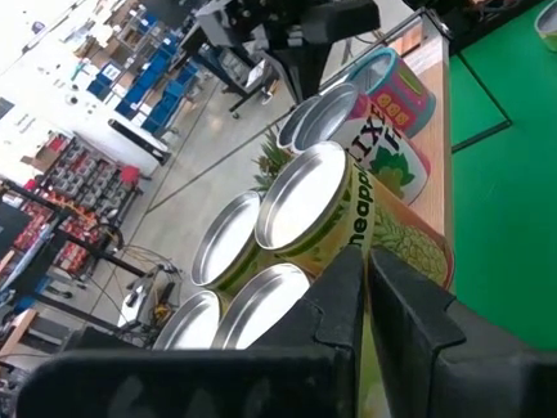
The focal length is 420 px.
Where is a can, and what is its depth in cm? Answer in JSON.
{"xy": [346, 121], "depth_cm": 28.1}
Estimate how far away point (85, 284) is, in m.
3.50
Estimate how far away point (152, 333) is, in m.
2.86
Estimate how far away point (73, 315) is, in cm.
290.4
